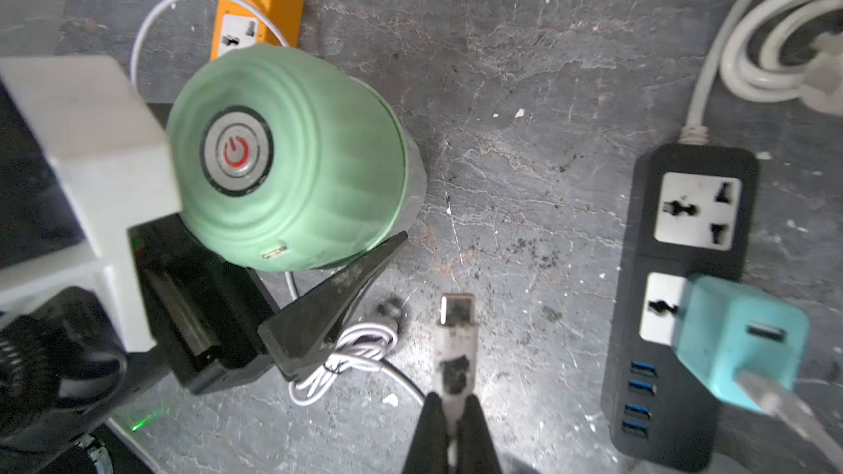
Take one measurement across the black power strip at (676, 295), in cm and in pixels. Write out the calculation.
True size ≈ 15.6 cm
Edges: (650, 460), (701, 146)
Size in pixels = √((701 − 650)² + (460 − 146)²) = 318 px
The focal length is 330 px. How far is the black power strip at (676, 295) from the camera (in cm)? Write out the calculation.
Depth = focal length × true size / size in pixels = 330 × 15.6 / 318 = 16.2 cm
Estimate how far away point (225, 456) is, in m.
0.30
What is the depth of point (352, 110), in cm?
12.4
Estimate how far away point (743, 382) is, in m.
0.12
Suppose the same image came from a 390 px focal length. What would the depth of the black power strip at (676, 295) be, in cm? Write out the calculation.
Depth = focal length × true size / size in pixels = 390 × 15.6 / 318 = 19.1 cm
